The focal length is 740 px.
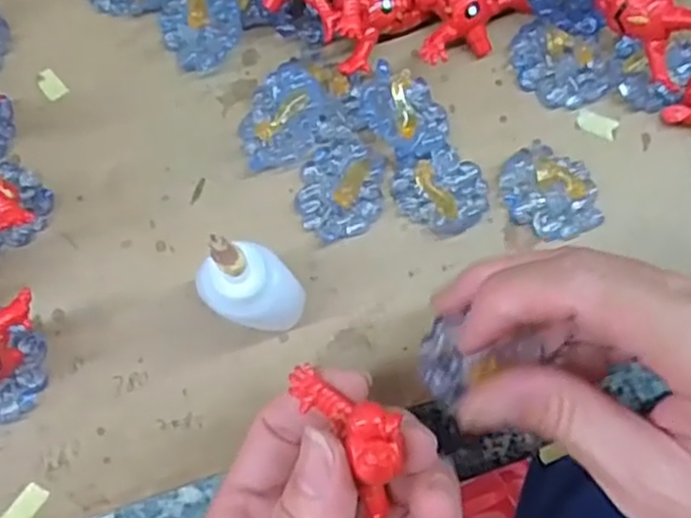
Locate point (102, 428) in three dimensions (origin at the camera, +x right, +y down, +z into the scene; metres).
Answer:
(-0.085, 0.059, 0.258)

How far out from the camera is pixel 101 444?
0.257m

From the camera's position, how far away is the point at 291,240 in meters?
0.273

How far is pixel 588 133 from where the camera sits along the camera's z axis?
28.1 centimetres

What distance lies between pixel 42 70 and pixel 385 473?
206mm

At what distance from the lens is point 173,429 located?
25.8 centimetres

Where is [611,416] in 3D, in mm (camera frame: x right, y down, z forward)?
(70, 41, 193)

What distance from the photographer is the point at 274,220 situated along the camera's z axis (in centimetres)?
27.3

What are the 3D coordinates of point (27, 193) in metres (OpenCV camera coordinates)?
(-0.116, -0.024, 0.269)

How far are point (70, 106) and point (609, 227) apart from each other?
0.682 feet

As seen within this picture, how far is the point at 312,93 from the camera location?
0.265 m

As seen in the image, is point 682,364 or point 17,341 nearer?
point 682,364

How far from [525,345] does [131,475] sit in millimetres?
141

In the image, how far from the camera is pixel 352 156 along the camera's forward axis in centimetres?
27.1

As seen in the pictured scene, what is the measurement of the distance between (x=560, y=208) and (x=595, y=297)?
0.340 ft

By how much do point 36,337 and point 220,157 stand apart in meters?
0.092

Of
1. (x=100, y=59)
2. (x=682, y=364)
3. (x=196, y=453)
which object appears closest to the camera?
(x=682, y=364)

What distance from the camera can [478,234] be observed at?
0.273 metres

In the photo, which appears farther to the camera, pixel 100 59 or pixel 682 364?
pixel 100 59

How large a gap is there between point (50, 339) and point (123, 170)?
67 millimetres

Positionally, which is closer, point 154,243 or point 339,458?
point 339,458

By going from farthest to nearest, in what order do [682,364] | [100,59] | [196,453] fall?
[100,59]
[196,453]
[682,364]

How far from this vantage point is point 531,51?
281 millimetres
